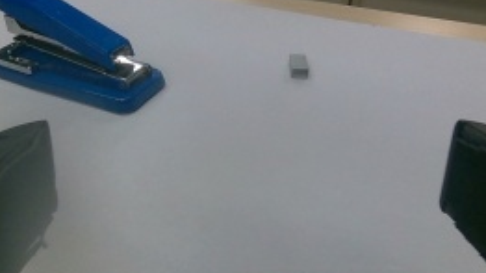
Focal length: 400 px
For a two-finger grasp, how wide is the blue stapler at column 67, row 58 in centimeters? roughly 5.8 cm
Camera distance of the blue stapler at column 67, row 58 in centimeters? roughly 28.4 cm
